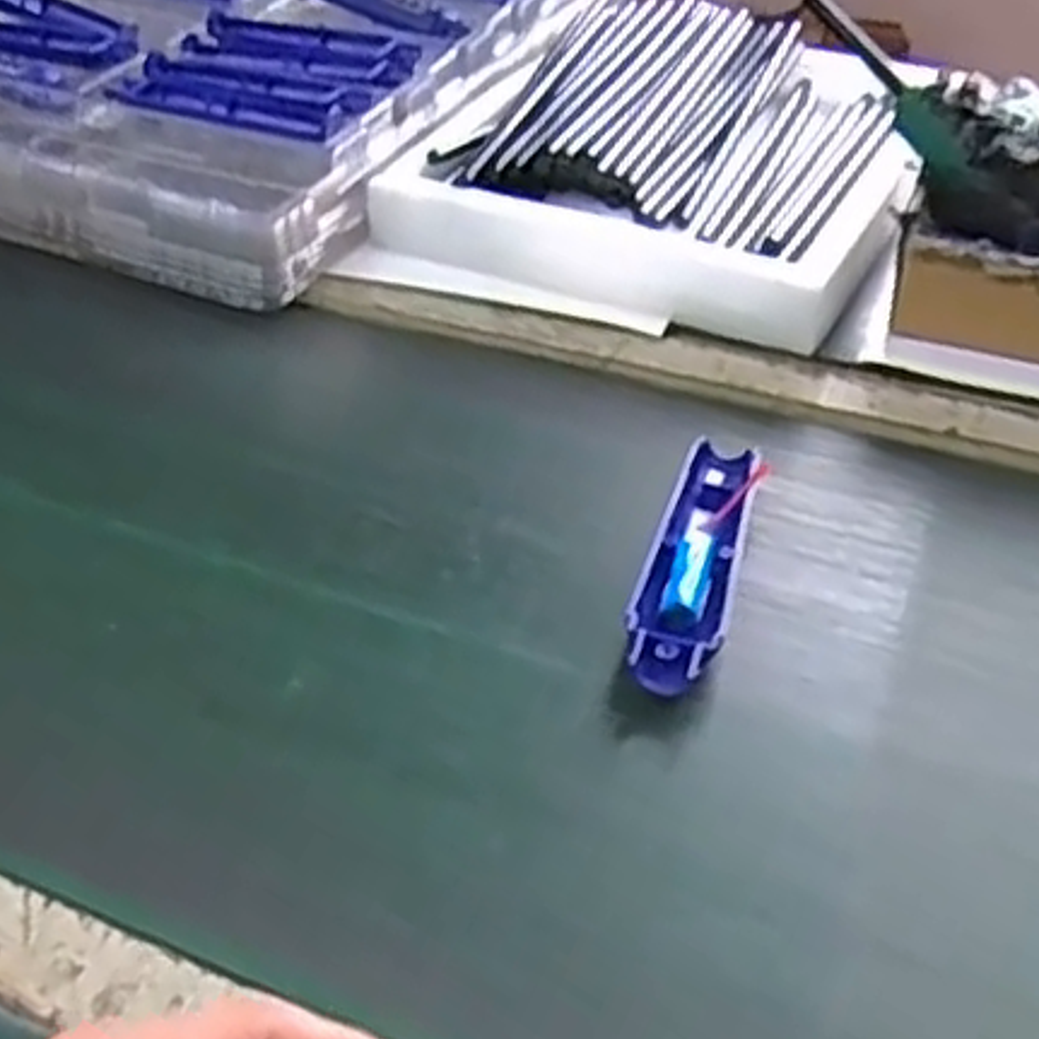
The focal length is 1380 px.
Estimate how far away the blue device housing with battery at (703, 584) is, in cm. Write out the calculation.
Opposite edges: (719, 452), (657, 697)
Actual size ≈ 11.1 cm
Size in pixels = √((719 - 657)² + (697 - 452)²) = 253 px
Depth = focal length · actual size / size in pixels = 1380 · 11.1 / 253 = 60.5 cm
